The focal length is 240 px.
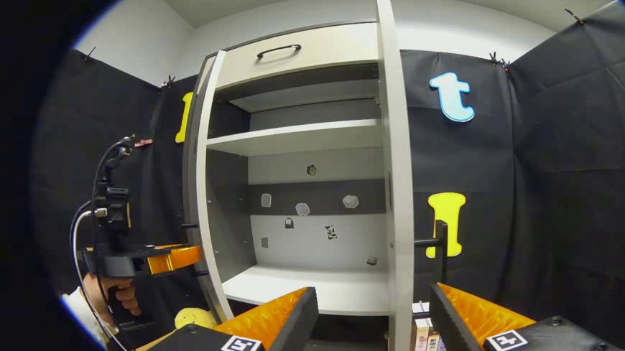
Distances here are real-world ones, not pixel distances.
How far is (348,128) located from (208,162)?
41.6cm

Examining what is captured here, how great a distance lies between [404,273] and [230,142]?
53.5 centimetres

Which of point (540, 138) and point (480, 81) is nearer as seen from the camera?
point (540, 138)

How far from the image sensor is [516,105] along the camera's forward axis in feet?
2.414

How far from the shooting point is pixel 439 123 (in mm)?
862

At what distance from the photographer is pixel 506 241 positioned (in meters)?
0.752

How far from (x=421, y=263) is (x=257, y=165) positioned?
81.9 centimetres

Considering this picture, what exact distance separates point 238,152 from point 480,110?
1042 millimetres

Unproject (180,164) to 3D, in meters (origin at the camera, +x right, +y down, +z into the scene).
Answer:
(-0.654, -0.065, 0.996)

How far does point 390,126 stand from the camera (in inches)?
6.62

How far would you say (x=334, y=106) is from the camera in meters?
0.776

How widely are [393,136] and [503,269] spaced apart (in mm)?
1158

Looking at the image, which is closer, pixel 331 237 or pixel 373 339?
pixel 373 339

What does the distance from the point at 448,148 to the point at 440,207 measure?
0.973ft

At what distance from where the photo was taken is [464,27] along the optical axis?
2.860 ft

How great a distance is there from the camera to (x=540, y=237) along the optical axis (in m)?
0.552

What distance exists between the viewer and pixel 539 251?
542mm

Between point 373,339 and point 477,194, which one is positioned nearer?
point 373,339

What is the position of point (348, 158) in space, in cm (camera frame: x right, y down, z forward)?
(12.2, -6.7, 77.7)

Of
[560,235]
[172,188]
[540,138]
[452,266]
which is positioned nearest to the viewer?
[560,235]

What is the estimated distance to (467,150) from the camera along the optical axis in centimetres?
82.8

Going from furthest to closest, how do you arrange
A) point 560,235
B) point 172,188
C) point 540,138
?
1. point 172,188
2. point 540,138
3. point 560,235

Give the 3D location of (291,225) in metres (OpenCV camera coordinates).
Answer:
(-0.082, 0.205, 0.822)
